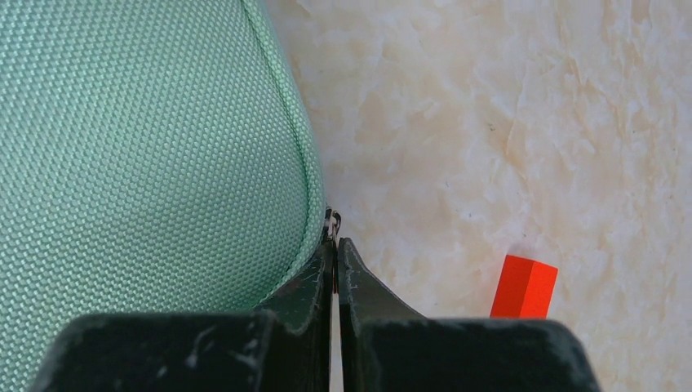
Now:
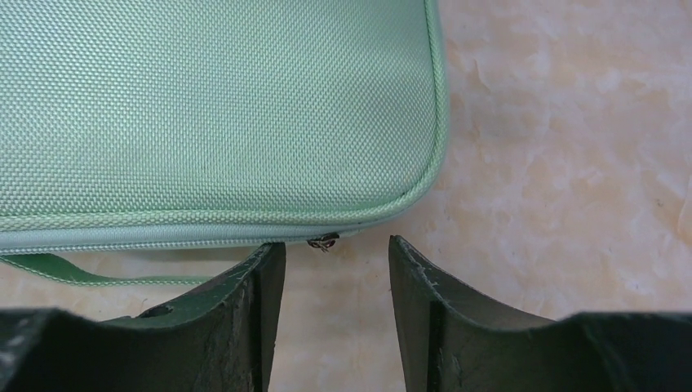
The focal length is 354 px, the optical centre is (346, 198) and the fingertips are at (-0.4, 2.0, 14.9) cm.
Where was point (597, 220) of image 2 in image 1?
[434, 155]
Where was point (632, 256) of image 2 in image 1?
[466, 186]
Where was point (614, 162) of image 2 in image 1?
[450, 89]
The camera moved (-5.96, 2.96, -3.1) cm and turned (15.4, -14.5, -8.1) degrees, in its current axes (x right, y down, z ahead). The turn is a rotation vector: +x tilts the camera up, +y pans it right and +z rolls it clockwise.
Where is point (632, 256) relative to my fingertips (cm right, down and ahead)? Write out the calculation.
In image 1: (466, 186)
Lens distortion: small
Corrected for the turn = (466, 186) rotated by (-15.4, 14.5, 8.1) degrees = (578, 315)
Parallax in y = 315 - 256 = 59 px
Pixels from centre = 315 - 198 = 117 px
Depth = (focal length × move down - pixels from centre × move ahead) / parallax = (354 × 2.96 - 117 × (-3.1)) / 59 = (1047.84 - (-362.7)) / 59 = 1410.54 / 59 = 23.9 cm
Right of the camera ≈ 19.6 cm
Down from the camera ≈ 4.0 cm
Offset = (right, down, depth) - fingertips = (19.6, 4.0, 23.9) - (-0.4, 2.0, 14.9) = (20.0, 2.0, 9.0) cm
Is that point where the fingertips would close? no
